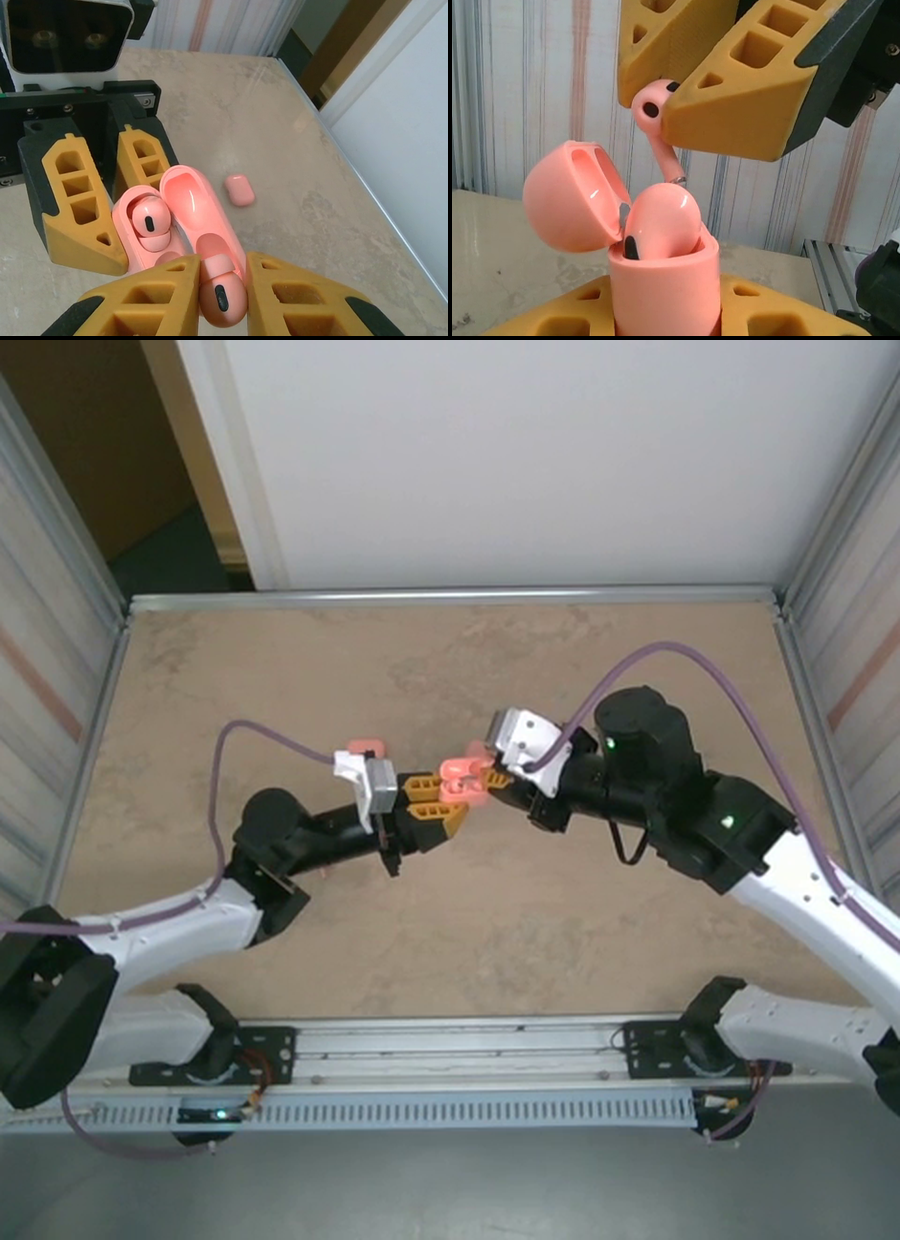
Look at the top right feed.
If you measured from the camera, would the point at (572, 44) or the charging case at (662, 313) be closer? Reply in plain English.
Between the point at (572, 44) and the charging case at (662, 313), the one closer to the camera is the charging case at (662, 313).
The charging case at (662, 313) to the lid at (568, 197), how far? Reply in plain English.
The distance of the charging case at (662, 313) from the lid at (568, 197) is about 28 millimeters.
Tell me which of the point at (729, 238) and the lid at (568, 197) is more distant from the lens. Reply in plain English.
Of the point at (729, 238) and the lid at (568, 197), the more distant from the viewpoint is the point at (729, 238).
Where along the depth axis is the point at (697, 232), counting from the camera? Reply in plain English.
Relative to the camera, the point at (697, 232) sits at a depth of 73 millimeters.
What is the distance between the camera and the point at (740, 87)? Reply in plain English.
Along the camera's viewing axis, the point at (740, 87) is 92 millimeters out.
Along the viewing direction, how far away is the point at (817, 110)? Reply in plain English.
The camera's distance to the point at (817, 110) comes out to 114 millimeters.
